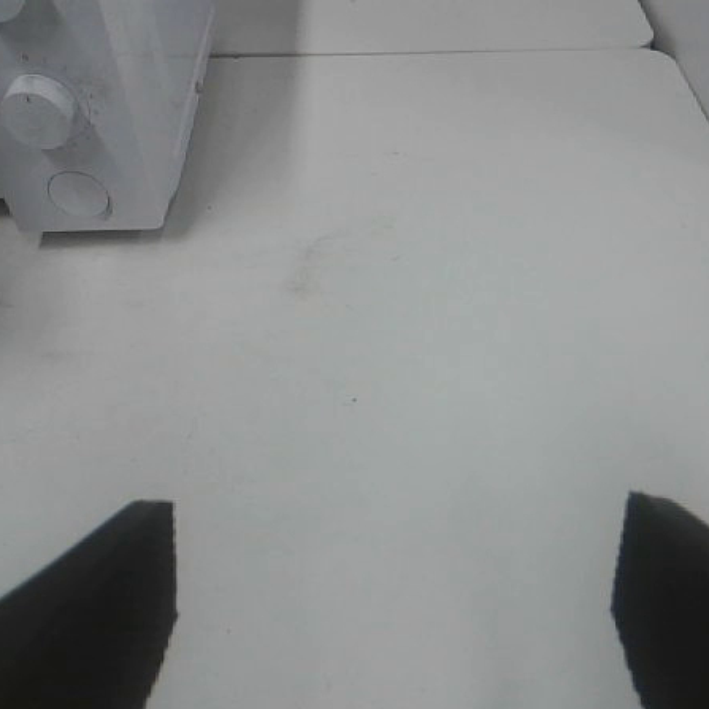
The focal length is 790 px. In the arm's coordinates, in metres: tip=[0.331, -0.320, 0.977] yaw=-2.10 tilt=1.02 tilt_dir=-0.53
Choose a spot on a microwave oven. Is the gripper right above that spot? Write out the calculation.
Microwave oven: pixel (129, 143)
Spot straight below the gripper: below the picture
Offset right in the picture ≈ -0.148 m
Offset up in the picture ≈ 0.330 m
Picture right, in the arm's axes = (cos(yaw), sin(yaw)) = (cos(-2.10), sin(-2.10)) = (-0.505, -0.863)
Picture up, in the arm's axes = (-sin(yaw), cos(yaw)) = (0.863, -0.505)
Move = offset right × picture right + offset up × picture up = -0.148 × (-0.505, -0.863) + 0.330 × (0.863, -0.505) = (0.360, -0.039) m
Goal = tip + move = (0.331, -0.320) + (0.360, -0.039) = (0.691, -0.359) m
Length of the move = √(0.360² + (-0.039)²) = 0.362 m
Lined up (within 0.02 m)? 0.362 ≥ 0.02, so no
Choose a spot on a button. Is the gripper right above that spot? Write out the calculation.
Button: pixel (81, 194)
Spot straight below the gripper: below the picture
Offset right in the picture ≈ -0.186 m
Offset up in the picture ≈ 0.327 m
Picture right, in the arm's axes = (cos(yaw), sin(yaw)) = (cos(-2.10), sin(-2.10)) = (-0.505, -0.863)
Picture up, in the arm's axes = (-sin(yaw), cos(yaw)) = (0.863, -0.505)
Move = offset right × picture right + offset up × picture up = -0.186 × (-0.505, -0.863) + 0.327 × (0.863, -0.505) = (0.376, -0.005) m
Goal = tip + move = (0.331, -0.320) + (0.376, -0.005) = (0.707, -0.325) m
Length of the move = √(0.376² + (-0.005)²) = 0.376 m
Lined up (within 0.02 m)? 0.376 ≥ 0.02, so no
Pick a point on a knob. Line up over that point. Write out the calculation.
Knob: pixel (42, 108)
Spot straight below the gripper: below the picture
Offset right in the picture ≈ -0.183 m
Offset up in the picture ≈ 0.315 m
Picture right, in the arm's axes = (cos(yaw), sin(yaw)) = (cos(-2.10), sin(-2.10)) = (-0.505, -0.863)
Picture up, in the arm's axes = (-sin(yaw), cos(yaw)) = (0.863, -0.505)
Move = offset right × picture right + offset up × picture up = -0.183 × (-0.505, -0.863) + 0.315 × (0.863, -0.505) = (0.364, -0.001) m
Goal = tip + move = (0.331, -0.320) + (0.364, -0.001) = (0.695, -0.321) m
Length of the move = √(0.364² + (-0.001)²) = 0.364 m
Lined up already (within 0.02 m)? 0.364 ≥ 0.02, so no
